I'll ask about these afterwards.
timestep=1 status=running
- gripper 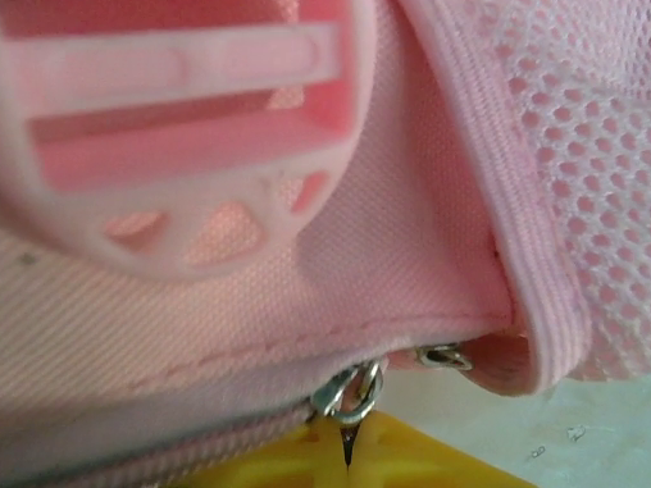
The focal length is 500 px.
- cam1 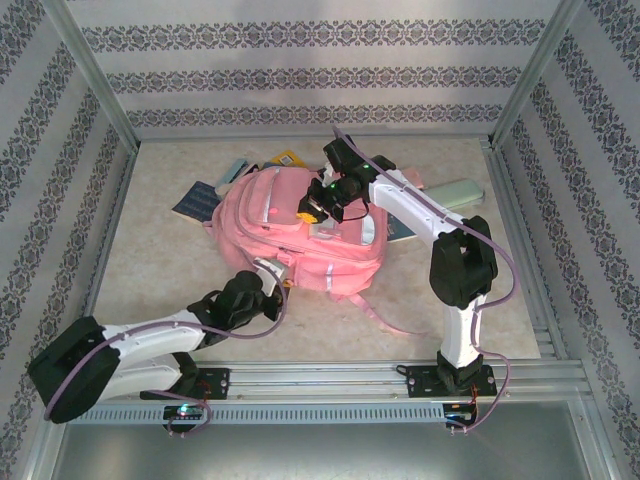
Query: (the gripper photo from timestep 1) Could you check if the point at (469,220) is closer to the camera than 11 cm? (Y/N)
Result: Y.
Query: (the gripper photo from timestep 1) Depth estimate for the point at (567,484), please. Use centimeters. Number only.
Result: 15.2
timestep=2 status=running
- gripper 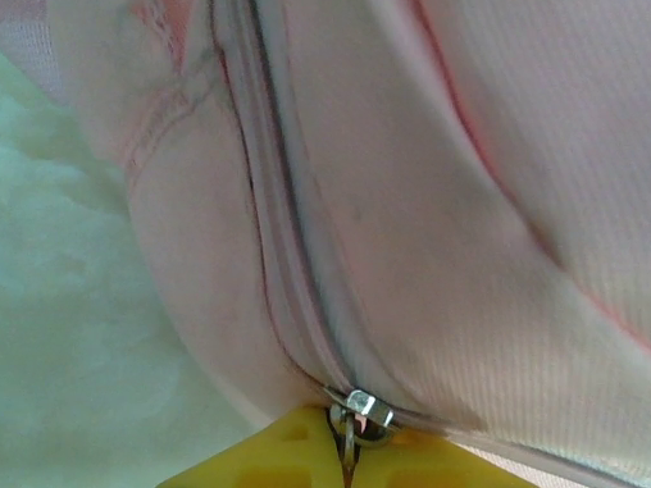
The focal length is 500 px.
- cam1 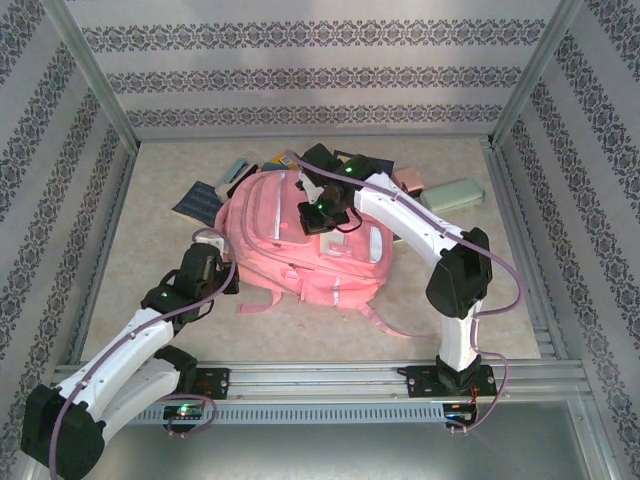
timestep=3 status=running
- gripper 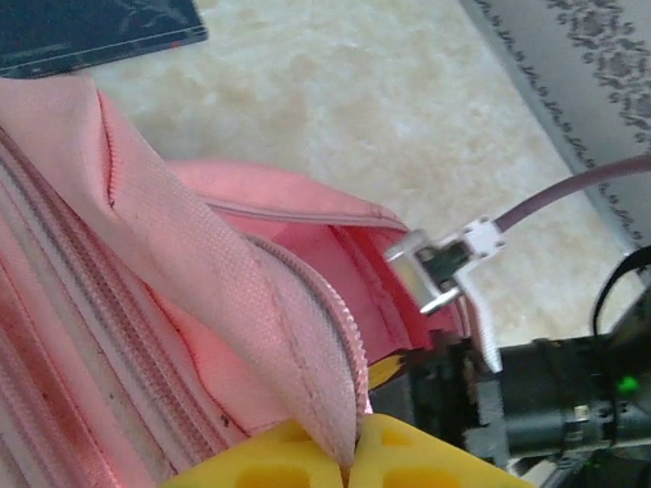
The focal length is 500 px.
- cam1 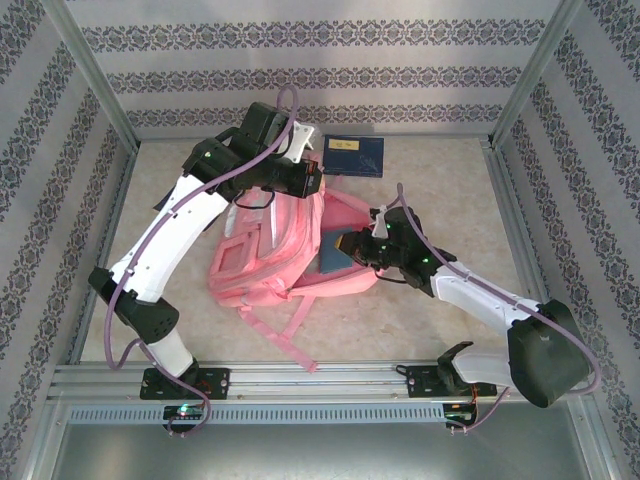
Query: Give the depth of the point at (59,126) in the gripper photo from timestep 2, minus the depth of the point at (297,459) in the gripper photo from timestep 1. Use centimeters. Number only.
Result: 12.4
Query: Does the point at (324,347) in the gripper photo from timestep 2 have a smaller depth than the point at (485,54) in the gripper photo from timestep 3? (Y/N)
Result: Y.
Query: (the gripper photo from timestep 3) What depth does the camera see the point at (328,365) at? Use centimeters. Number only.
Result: 7.8
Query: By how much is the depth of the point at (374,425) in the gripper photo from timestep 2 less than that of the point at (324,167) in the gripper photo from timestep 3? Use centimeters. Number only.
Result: 41.8
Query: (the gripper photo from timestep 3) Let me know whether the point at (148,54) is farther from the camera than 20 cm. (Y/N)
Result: Y.
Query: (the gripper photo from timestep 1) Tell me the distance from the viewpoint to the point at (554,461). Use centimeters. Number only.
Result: 15.5
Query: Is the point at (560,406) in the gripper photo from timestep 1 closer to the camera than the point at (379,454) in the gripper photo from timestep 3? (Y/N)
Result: N.
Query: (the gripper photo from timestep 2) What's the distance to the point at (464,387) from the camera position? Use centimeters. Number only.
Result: 7.2
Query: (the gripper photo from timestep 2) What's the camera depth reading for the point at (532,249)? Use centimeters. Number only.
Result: 6.4
